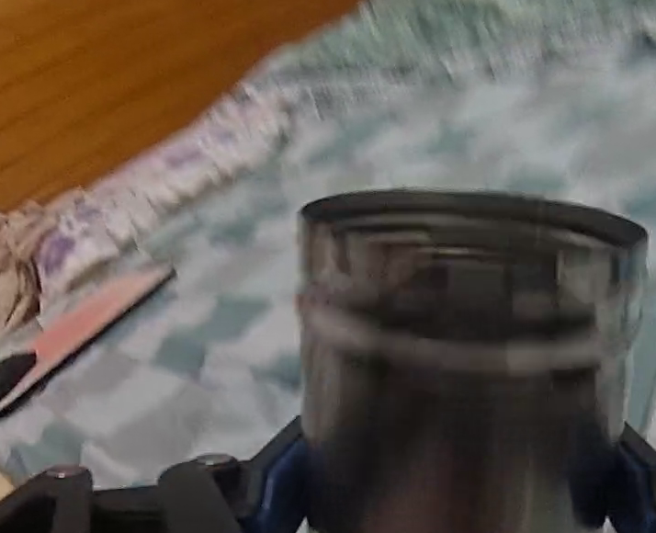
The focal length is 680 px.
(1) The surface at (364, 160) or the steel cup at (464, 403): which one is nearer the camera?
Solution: steel cup at (464, 403)
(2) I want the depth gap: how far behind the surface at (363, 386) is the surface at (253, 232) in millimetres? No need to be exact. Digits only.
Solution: 721
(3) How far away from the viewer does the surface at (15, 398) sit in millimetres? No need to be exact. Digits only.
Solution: 668
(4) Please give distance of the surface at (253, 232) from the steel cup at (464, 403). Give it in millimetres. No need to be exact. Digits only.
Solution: 738
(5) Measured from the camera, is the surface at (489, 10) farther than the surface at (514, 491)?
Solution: Yes.
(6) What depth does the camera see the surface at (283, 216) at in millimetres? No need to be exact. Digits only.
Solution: 816
